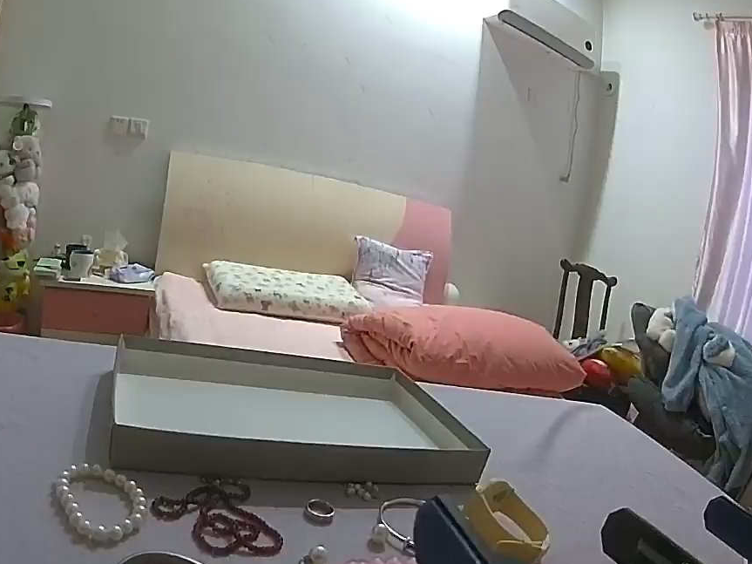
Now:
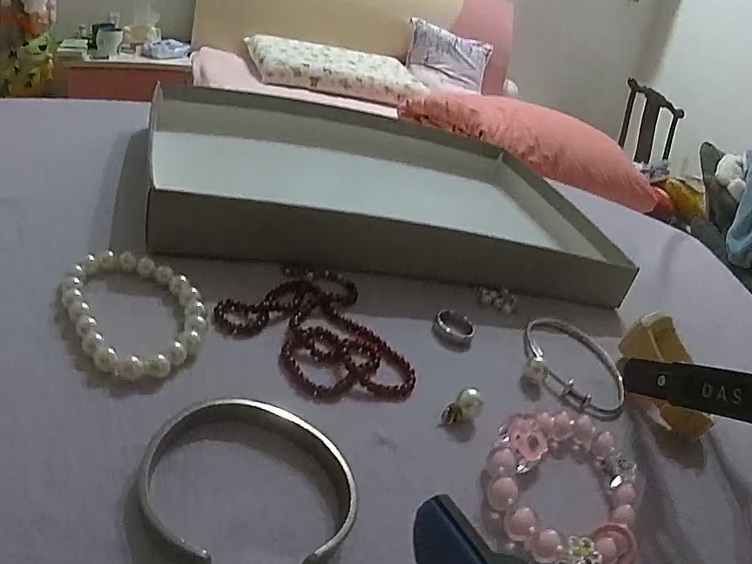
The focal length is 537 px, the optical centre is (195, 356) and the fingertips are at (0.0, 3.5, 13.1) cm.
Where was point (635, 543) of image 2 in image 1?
out of view
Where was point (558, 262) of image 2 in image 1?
[417, 458]
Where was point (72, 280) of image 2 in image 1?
[62, 481]
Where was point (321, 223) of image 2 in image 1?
[230, 447]
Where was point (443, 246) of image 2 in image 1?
[320, 457]
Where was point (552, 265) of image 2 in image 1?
[411, 460]
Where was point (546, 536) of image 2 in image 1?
out of view
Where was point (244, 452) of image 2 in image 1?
out of view
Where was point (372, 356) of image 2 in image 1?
[254, 530]
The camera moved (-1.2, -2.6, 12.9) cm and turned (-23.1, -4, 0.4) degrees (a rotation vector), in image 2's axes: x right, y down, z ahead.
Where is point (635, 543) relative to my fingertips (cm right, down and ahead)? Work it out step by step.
In image 1: out of view, so can't triangulate
Depth by eye ≈ 14.0 cm
Right of the camera ≈ 16.4 cm
Down from the camera ≈ 7.0 cm
From the fingertips = (right, down, depth) − fingertips = (16.4, 7.0, 14.0) − (0.0, 3.5, 13.1) = (16.4, 3.5, 0.9) cm
Between the fingers? no
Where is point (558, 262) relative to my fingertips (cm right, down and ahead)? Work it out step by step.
In image 1: (417, 458)
Lens distortion: too large to triangulate
Depth by eye ≈ 26.2 cm
Right of the camera ≈ 21.5 cm
Down from the camera ≈ -5.5 cm
From the fingertips = (right, down, depth) − fingertips = (21.5, -5.5, 26.2) − (0.0, 3.5, 13.1) = (21.5, -9.0, 13.1) cm
Between the fingers? no
